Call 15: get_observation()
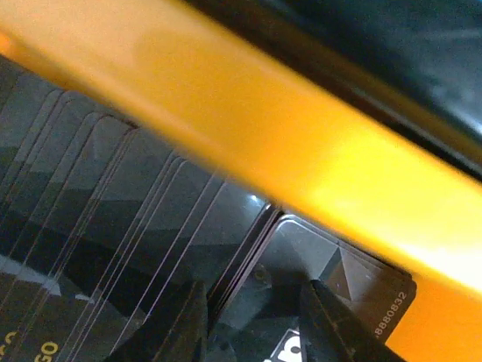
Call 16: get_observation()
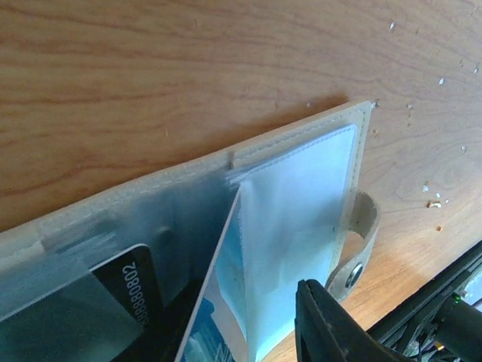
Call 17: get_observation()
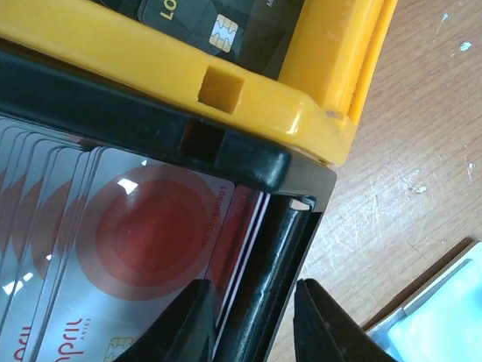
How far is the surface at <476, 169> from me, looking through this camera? 17.6 cm
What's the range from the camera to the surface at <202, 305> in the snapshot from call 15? 8.8 cm
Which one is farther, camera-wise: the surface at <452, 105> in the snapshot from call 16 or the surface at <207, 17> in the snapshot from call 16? the surface at <452, 105> in the snapshot from call 16
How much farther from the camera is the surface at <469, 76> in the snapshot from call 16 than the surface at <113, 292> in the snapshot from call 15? 8.0 cm
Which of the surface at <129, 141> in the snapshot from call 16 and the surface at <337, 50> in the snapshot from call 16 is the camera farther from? the surface at <337, 50> in the snapshot from call 16
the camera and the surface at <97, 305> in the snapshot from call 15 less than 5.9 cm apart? no
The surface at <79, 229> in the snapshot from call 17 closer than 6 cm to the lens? no
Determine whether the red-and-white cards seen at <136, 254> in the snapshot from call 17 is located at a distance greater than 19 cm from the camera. no
